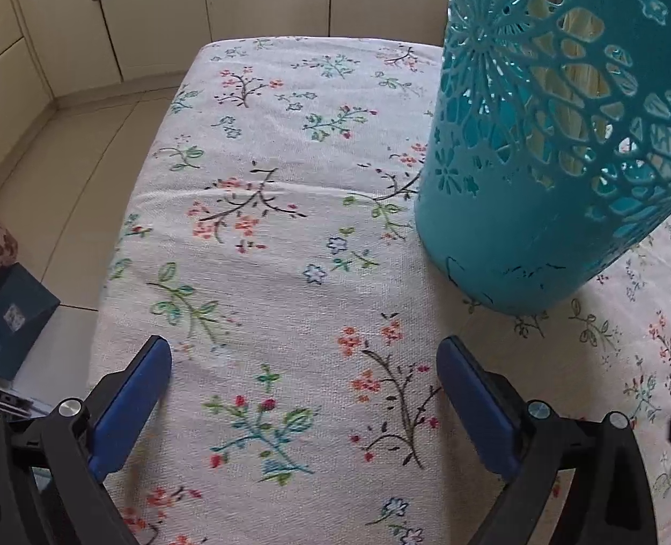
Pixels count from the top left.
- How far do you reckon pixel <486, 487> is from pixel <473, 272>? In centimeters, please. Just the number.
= 8.7
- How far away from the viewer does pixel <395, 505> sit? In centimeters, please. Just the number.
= 9.3
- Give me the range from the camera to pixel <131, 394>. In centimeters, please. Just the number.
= 7.8
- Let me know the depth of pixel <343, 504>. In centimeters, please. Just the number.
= 9.3
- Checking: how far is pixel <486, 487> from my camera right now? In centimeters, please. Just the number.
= 9.7
